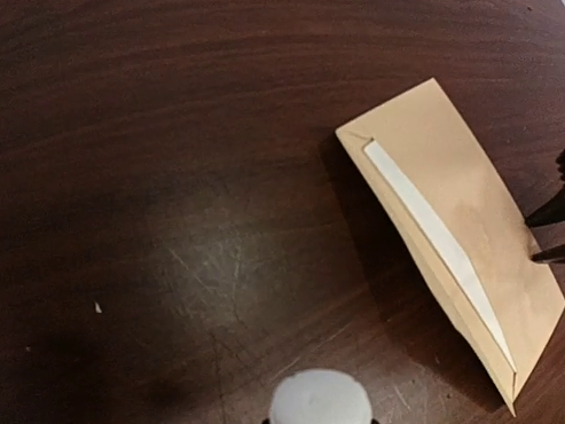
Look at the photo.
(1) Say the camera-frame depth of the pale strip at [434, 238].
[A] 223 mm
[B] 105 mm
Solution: A
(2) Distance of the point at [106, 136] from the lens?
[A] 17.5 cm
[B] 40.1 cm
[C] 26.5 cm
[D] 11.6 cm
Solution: A
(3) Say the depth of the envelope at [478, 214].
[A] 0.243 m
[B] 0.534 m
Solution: A
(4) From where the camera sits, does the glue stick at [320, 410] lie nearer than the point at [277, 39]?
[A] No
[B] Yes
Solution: B
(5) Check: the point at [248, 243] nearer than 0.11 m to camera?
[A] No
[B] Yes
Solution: A
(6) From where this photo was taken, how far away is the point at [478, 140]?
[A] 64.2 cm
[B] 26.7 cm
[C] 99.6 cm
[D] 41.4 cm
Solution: B
